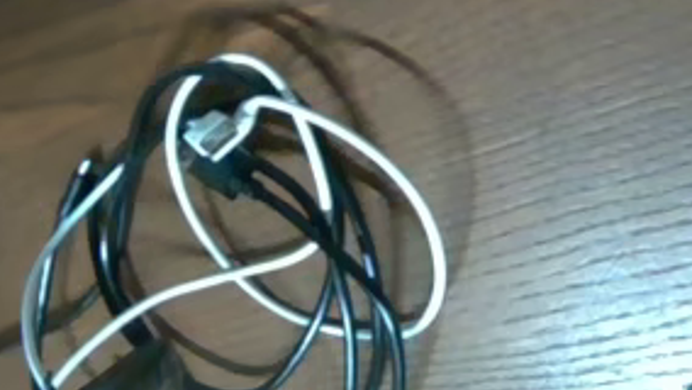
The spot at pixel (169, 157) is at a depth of 27.7 cm.
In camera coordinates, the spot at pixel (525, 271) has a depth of 23.7 cm.
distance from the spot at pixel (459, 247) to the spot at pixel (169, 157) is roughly 10.4 cm
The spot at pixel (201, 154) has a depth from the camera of 26.4 cm.
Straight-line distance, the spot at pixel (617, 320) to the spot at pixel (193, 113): 15.2 cm.
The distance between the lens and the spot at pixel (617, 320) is 22.7 cm.
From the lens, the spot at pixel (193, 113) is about 27.1 cm away.
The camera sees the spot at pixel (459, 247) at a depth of 24.7 cm.
